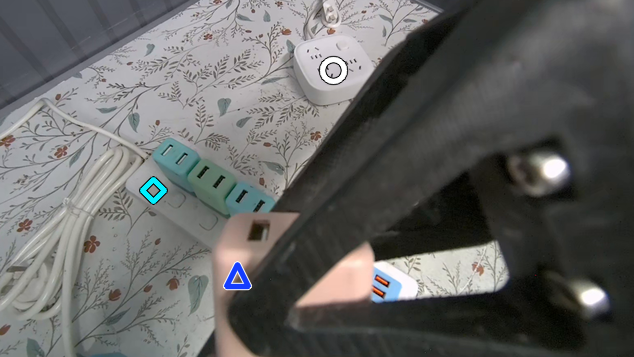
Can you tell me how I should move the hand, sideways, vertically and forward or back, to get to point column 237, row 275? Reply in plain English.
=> Roughly 1.2 centimeters left, 4.0 centimeters up and 1.3 centimeters back.
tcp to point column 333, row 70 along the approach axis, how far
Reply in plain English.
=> Something like 33.1 centimeters.
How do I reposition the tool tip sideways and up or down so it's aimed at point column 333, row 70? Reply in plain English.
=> 6.2 centimeters right and 4.5 centimeters up, then it's aligned.
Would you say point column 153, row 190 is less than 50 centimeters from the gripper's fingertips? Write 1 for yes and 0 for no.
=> 1
